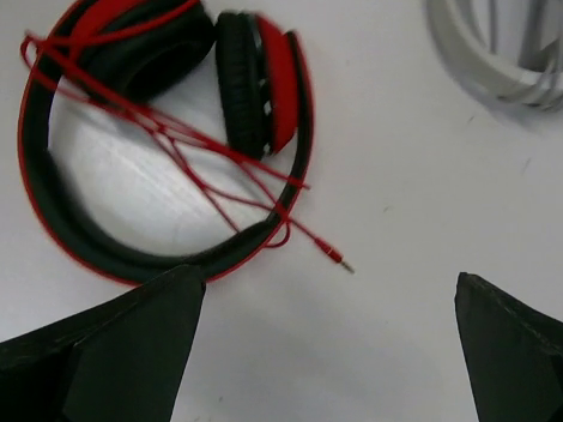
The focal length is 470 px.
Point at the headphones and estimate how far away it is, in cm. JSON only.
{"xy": [138, 31], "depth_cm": 24.0}
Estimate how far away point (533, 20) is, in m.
0.405
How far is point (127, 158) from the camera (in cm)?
31.4
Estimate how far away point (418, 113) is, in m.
0.375
